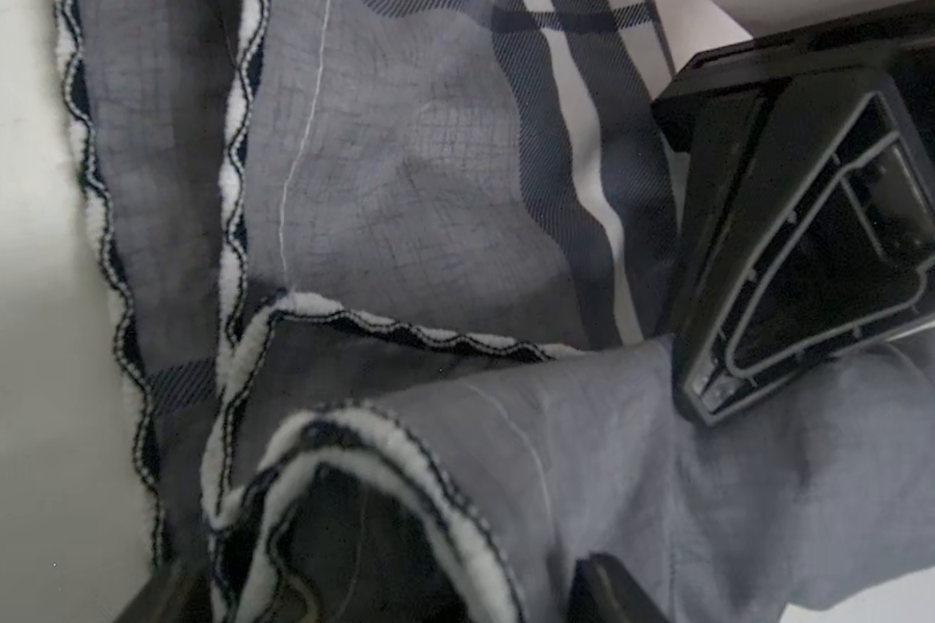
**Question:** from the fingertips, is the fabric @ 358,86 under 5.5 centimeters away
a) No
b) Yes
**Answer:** a)

